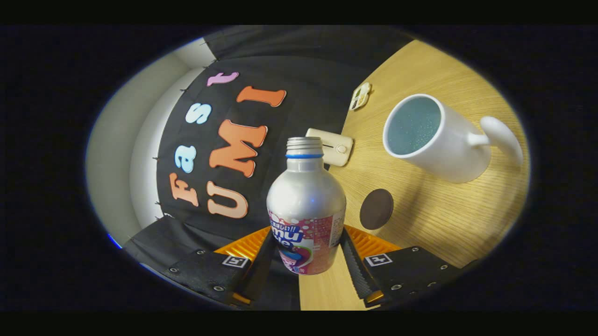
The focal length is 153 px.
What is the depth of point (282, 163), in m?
0.803
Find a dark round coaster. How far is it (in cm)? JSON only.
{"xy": [376, 208], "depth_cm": 27.6}
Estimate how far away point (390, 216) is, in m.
0.230
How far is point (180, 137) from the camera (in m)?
0.721
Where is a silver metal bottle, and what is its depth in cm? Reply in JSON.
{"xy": [306, 195], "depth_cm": 10.1}
